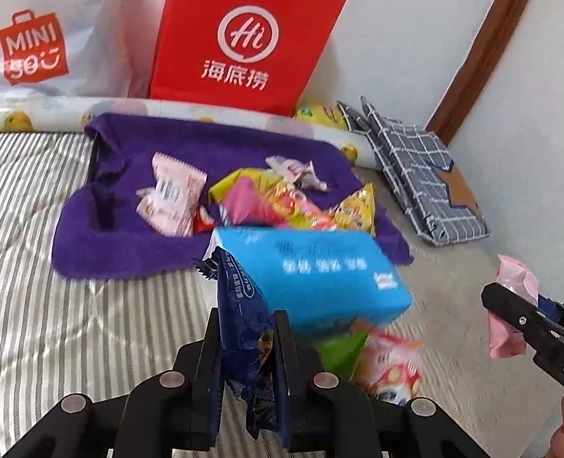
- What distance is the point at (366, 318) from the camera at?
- 9.0in.
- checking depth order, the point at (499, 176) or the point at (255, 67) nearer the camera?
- The point at (255, 67).
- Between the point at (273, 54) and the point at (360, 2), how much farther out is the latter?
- 2.6in.
